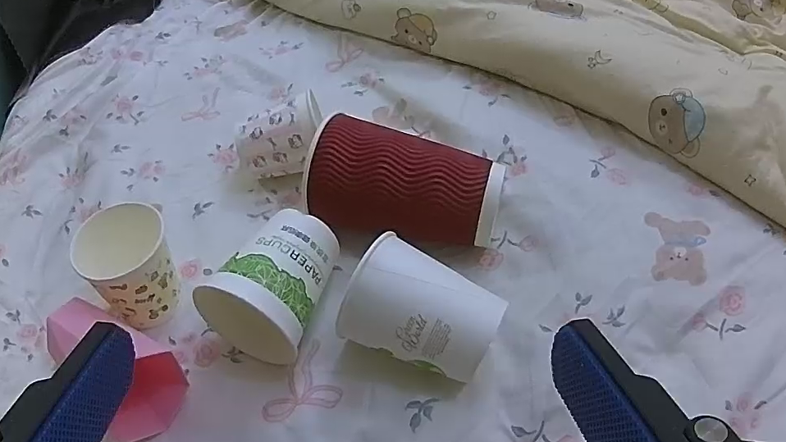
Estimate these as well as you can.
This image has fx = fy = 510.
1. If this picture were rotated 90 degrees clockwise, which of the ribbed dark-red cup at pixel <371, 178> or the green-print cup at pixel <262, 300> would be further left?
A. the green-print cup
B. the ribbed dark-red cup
A
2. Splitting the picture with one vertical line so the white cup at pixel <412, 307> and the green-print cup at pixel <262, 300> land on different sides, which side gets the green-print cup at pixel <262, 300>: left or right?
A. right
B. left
B
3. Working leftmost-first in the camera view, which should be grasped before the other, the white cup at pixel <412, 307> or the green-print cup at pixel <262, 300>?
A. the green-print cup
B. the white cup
A
